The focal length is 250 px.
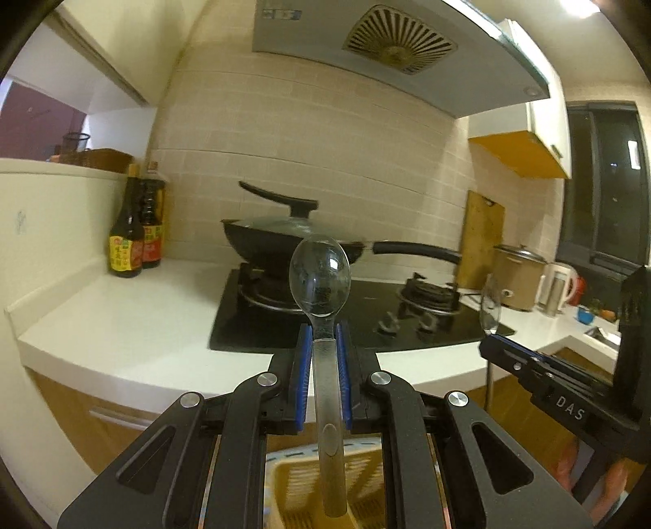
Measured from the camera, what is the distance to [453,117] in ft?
2.839

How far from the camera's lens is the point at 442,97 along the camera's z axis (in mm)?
743

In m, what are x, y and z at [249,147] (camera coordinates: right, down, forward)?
(-0.242, -0.392, 0.706)

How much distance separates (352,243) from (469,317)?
1.419 ft

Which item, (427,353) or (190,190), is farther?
(190,190)

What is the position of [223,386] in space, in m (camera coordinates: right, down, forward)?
(-0.115, 0.133, 0.245)

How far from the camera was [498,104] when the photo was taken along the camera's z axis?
2.025 feet

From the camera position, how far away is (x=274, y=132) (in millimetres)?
714

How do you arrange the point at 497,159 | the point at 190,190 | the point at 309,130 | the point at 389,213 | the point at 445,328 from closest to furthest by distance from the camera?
the point at 445,328 < the point at 190,190 < the point at 309,130 < the point at 389,213 < the point at 497,159

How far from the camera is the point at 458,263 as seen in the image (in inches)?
16.73

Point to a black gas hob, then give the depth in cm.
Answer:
[366,321], 49.8 cm

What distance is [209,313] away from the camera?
413mm

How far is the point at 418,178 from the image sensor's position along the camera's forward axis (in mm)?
891

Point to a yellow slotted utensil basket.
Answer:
(366, 464)

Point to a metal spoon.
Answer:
[320,277]

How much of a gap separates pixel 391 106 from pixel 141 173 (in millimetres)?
878

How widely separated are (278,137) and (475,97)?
757 mm

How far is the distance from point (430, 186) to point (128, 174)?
1.026m

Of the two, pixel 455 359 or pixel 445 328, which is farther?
pixel 445 328

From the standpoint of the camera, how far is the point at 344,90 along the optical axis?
0.728m

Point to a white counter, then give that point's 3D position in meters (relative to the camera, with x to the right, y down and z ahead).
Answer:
(134, 318), at (-0.319, 0.081, 0.324)

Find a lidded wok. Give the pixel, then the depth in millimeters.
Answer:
(284, 236), 400 millimeters
